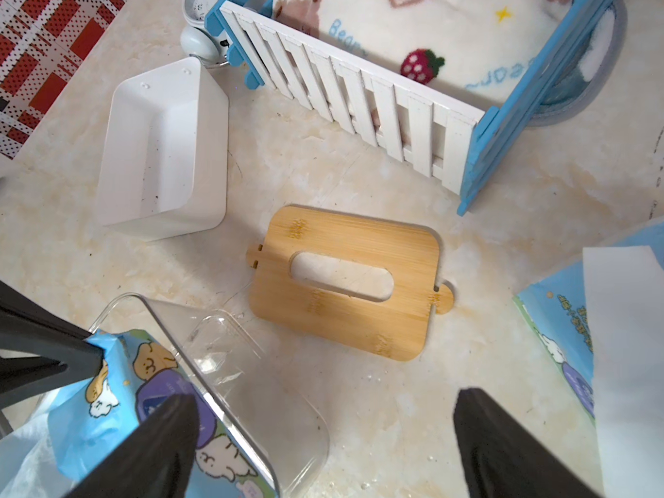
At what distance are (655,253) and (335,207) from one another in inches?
9.36

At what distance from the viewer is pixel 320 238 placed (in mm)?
329

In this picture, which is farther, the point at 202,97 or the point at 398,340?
the point at 202,97

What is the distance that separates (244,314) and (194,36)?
319 millimetres

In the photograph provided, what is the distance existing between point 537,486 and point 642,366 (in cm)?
16.4

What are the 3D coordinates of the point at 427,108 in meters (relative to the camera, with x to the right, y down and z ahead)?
(0.066, -0.092, 0.226)

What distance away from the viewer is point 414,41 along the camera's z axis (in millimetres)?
268

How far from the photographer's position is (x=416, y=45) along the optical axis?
267mm

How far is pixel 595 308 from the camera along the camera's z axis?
0.19 metres

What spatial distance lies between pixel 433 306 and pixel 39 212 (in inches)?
21.45

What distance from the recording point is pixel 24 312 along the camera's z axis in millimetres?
176

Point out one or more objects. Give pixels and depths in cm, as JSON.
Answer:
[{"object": "open white box", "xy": [165, 155], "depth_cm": 41.3}, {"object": "loose bamboo lid", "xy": [348, 282], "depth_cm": 31.6}]

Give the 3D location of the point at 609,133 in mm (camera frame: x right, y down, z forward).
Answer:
(241, -94, 287)

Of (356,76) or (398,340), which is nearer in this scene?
(356,76)

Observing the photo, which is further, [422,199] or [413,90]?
[422,199]

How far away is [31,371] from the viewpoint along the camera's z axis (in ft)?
0.59

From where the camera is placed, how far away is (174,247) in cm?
37.7

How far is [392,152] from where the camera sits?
32.2 centimetres
